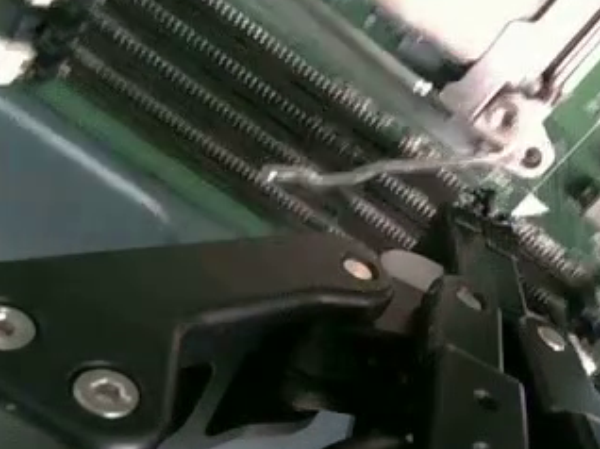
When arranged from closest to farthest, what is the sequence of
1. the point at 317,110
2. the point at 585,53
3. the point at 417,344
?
the point at 417,344 < the point at 585,53 < the point at 317,110

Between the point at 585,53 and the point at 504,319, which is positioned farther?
the point at 585,53

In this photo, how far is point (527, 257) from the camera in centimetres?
18.3

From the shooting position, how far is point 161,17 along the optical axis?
0.573ft

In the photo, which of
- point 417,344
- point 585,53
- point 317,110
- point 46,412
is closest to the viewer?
point 46,412

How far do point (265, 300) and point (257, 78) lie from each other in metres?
0.091

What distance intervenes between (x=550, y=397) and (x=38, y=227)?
133 millimetres

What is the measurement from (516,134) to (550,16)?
2.7cm

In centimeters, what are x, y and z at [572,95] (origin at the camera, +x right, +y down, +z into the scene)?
(6.1, -2.9, 16.4)

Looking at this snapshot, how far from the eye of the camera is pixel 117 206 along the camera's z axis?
18.6 cm

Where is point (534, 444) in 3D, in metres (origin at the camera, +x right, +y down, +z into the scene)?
(0.033, 0.031, 0.099)

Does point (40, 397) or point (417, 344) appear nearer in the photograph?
point (40, 397)

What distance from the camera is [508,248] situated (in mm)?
145

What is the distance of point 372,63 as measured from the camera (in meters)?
0.169

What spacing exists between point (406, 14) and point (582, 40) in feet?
0.123

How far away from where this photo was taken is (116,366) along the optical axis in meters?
0.077

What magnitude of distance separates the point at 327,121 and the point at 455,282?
69 mm

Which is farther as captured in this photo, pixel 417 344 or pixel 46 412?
pixel 417 344

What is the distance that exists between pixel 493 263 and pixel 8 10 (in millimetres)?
110

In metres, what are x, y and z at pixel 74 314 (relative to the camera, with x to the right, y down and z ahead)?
(-0.023, 0.010, 0.082)

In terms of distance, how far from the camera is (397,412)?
0.328 feet

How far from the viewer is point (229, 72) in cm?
17.7

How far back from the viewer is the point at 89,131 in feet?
0.630
